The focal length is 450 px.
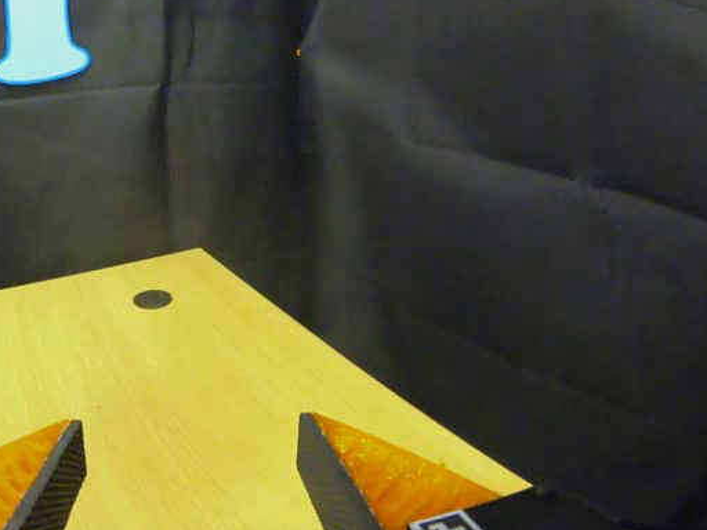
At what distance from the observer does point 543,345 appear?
74.3 cm

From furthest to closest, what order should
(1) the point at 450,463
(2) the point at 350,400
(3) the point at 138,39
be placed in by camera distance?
(3) the point at 138,39 → (2) the point at 350,400 → (1) the point at 450,463

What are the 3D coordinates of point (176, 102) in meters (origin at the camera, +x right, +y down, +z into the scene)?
(-0.289, -0.328, 0.707)

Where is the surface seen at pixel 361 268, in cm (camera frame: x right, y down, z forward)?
(1.7, 0.7, 96.4)

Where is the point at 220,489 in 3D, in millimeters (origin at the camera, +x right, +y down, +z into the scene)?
(-86, 194, 297)

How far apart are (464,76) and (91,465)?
0.784 meters

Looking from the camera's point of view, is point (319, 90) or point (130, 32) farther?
point (319, 90)

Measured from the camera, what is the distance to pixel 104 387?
39.0 cm

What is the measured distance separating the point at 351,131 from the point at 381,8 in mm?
284

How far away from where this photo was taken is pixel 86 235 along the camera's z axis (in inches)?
27.24

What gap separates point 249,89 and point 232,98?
0.134ft

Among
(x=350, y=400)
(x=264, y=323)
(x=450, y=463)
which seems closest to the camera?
(x=450, y=463)

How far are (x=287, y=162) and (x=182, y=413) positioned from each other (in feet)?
2.129

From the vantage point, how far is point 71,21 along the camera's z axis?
1.788 ft

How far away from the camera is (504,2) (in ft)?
1.959

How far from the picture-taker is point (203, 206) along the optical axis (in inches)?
31.98

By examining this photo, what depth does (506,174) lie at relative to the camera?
0.712 metres

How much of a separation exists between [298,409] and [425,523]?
0.341 m

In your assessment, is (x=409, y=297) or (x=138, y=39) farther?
(x=409, y=297)

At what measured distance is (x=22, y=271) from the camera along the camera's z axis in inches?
25.15

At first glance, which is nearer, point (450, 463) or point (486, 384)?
point (450, 463)

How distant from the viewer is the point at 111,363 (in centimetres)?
42.9

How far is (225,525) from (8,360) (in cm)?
34.0
